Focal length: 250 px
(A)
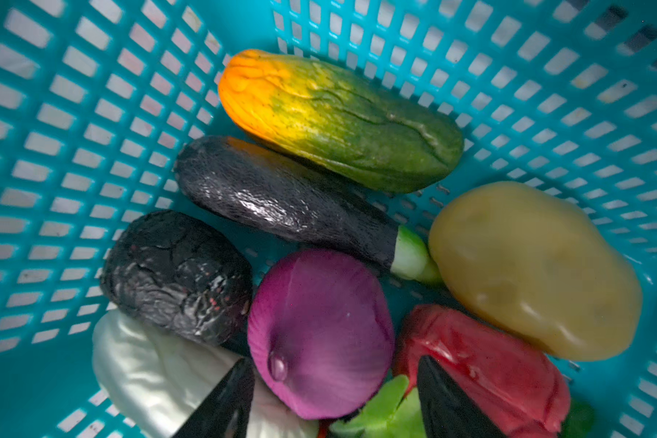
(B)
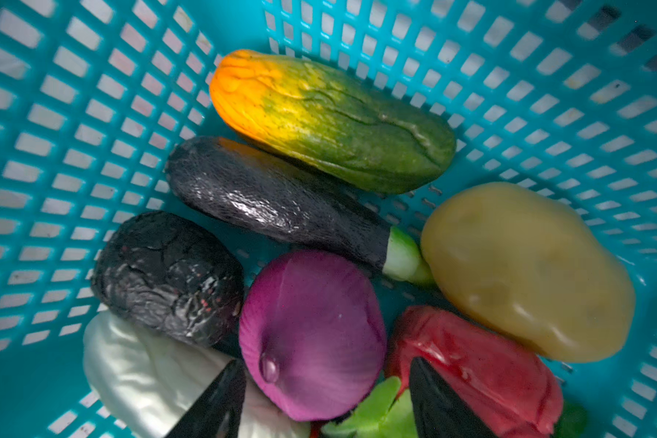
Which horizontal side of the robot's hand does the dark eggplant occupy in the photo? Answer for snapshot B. left
